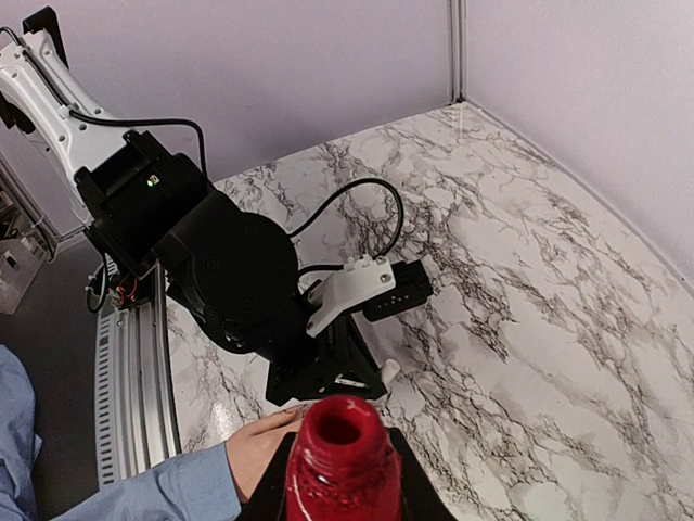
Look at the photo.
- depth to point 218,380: 43 cm
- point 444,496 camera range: 30 cm
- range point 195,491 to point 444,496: 24 cm
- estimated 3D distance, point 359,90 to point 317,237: 40 cm
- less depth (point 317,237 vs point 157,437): point 157,437
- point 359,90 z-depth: 77 cm
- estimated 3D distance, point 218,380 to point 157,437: 11 cm
